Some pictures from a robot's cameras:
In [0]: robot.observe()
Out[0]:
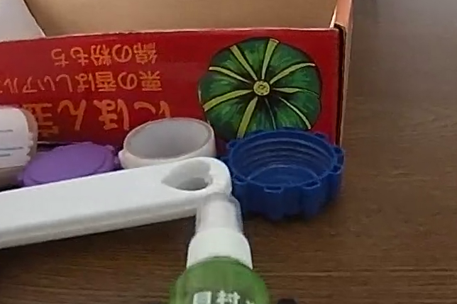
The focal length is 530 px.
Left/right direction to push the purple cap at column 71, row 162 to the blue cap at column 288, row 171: right.
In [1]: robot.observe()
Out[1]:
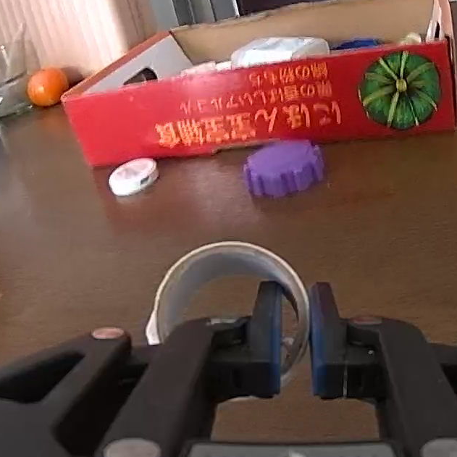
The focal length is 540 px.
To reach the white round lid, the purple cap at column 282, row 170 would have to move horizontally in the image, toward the left.
